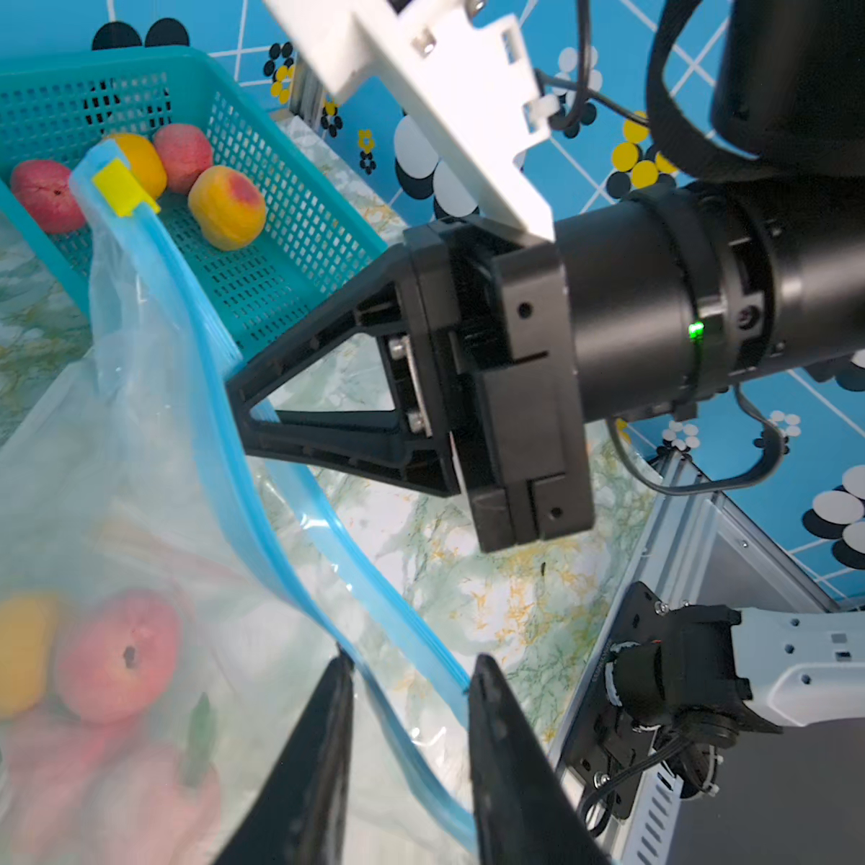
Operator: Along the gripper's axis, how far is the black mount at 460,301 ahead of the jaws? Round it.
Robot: 6 centimeters
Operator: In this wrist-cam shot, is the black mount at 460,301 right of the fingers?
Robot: yes
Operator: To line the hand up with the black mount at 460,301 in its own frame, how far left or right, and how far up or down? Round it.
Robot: 1 centimeter right / 6 centimeters up
